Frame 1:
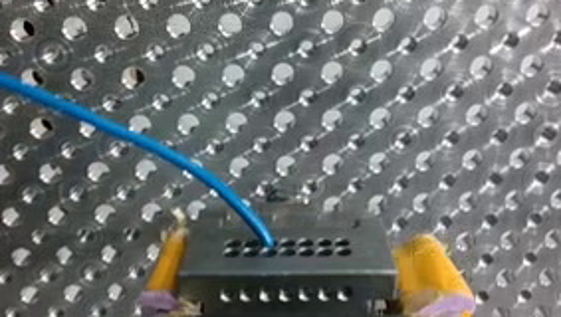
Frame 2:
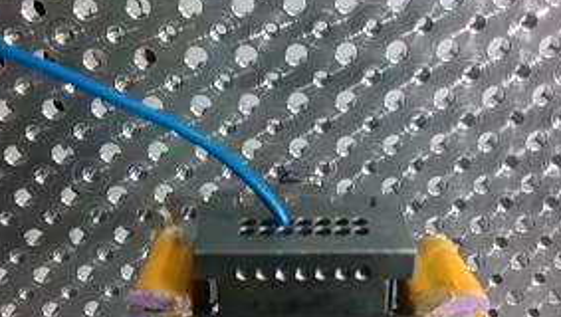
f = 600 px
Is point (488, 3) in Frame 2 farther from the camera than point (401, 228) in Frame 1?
no
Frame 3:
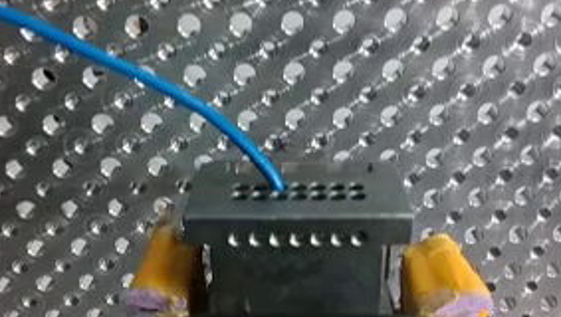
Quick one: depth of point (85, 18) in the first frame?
23.4 cm
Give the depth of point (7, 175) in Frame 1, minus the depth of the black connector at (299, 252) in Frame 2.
14.1 cm
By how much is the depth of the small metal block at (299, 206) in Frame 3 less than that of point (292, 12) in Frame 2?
11.3 cm
